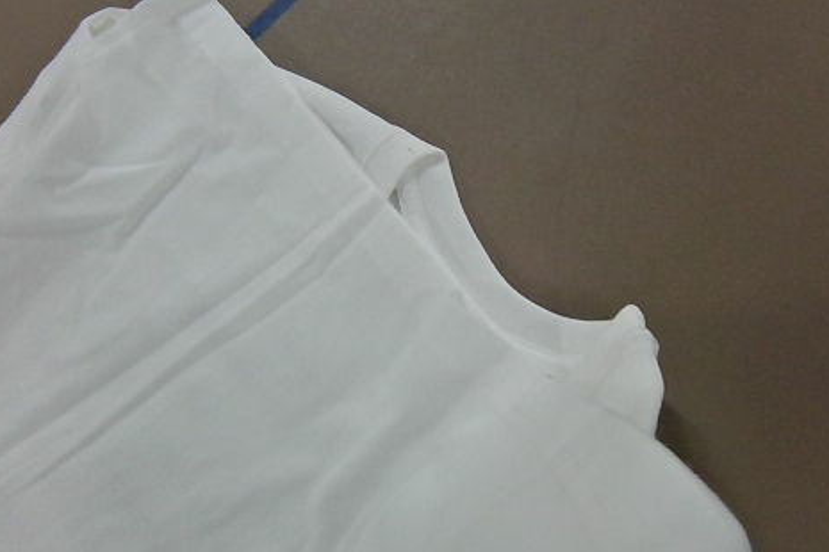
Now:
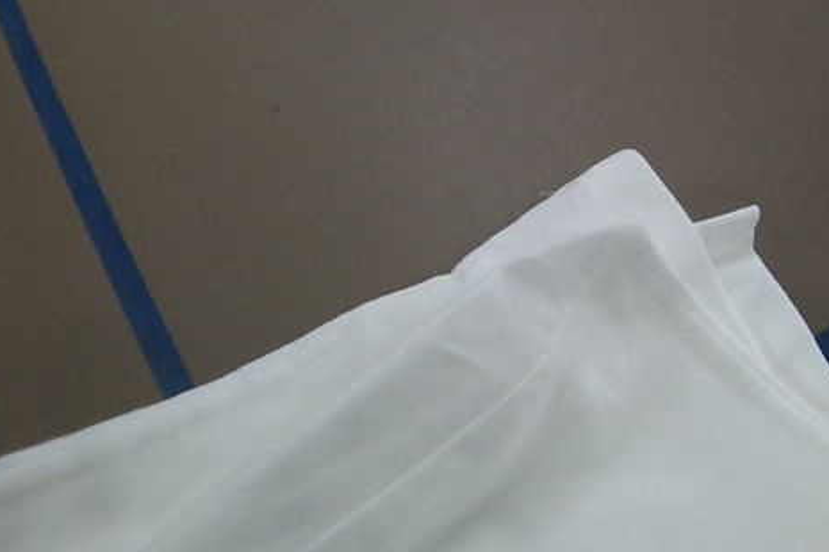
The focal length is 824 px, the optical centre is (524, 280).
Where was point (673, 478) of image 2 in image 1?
[181, 116]
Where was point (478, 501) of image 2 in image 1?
[78, 155]
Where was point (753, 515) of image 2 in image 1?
[224, 124]
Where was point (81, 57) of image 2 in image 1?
out of view
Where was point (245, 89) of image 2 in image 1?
out of view
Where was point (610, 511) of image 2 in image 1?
[146, 141]
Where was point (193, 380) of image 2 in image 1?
out of view
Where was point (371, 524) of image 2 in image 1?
[25, 182]
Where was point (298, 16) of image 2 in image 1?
out of view
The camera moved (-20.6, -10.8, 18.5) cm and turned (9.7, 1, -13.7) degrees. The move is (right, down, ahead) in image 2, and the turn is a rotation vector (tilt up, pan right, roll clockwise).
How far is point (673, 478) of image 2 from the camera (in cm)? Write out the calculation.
Match in image 1: (181, 116)
Lens distortion: small
With the camera's turn undone = (181, 116) rotated by (-9.7, -1, 13.7) degrees = (205, 179)
Shift in x = 205 - 673 = -468 px
Pixels from centre = 205 - 524 = -319 px
Depth = (focal length * move right - pixels from centre * move ahead) / shift = (824 * (-20.6) - (-319) * 18.5) / (-468) = (-16974.4 - (-5901.5)) / (-468) = -11072.9 / (-468) = 23.7 cm
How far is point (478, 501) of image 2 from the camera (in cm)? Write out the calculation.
Match in image 1: (78, 155)
Lens distortion: small
With the camera's turn undone = (78, 155) rotated by (-9.7, -1, 13.7) degrees = (95, 191)
Shift in x = 95 - 478 = -383 px
Pixels from centre = 95 - 524 = -429 px
Depth = (focal length * move right - pixels from centre * move ahead) / shift = (824 * (-20.6) - (-429) * 18.5) / (-383) = (-16974.4 - (-7936.5)) / (-383) = -9037.9 / (-383) = 23.6 cm
